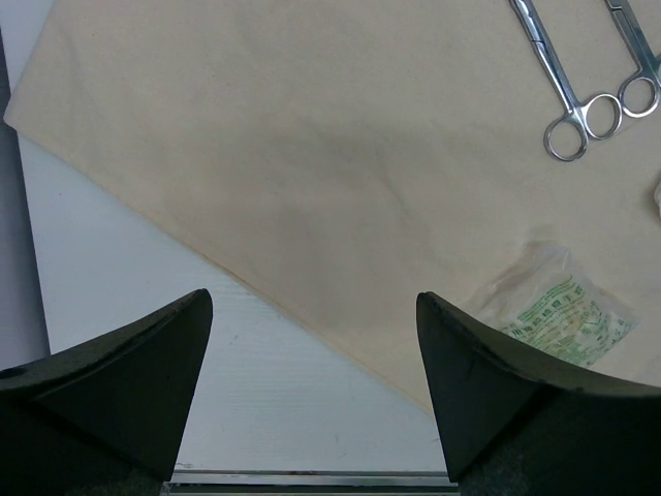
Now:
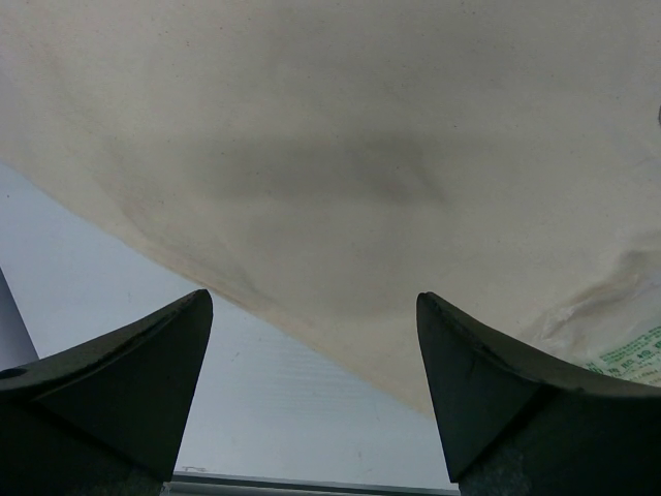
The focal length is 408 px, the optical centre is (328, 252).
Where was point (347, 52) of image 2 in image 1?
[338, 96]
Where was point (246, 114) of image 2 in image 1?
[266, 133]
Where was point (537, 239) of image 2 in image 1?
[467, 231]
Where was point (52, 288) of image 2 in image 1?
[81, 274]
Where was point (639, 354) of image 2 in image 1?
[543, 313]
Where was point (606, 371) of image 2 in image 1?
[523, 330]
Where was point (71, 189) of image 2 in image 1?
[121, 185]
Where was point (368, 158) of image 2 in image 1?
[349, 168]
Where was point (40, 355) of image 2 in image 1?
[52, 342]
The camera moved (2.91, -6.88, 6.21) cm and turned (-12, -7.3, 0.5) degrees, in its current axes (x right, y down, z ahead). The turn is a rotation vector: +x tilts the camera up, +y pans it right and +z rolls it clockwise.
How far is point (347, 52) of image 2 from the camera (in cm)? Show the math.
Same point in image 1: (338, 96)
Lens distortion: small
Without the rotation = (338, 96) rotated by (12, 7.3, -0.5) degrees = (393, -15)
Shift in y = -15 - 52 = -67 px
Pixels from centre = -15 - 252 = -267 px
Depth = (focal length * move down - pixels from centre * move ahead) / shift = (408 * (-6.88) - (-267) * 6.21) / (-67) = (-2807.04 - (-1658.07)) / (-67) = -1148.97 / (-67) = 17.1 cm
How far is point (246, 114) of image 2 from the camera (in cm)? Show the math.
Same point in image 1: (266, 133)
Lens distortion: small
Without the rotation = (266, 133) rotated by (12, 7.3, -0.5) degrees = (314, 35)
Shift in y = 35 - 114 = -79 px
Pixels from centre = 35 - 252 = -217 px
Depth = (focal length * move down - pixels from centre * move ahead) / shift = (408 * (-6.88) - (-217) * 6.21) / (-79) = (-2807.04 - (-1347.57)) / (-79) = -1459.47 / (-79) = 18.5 cm
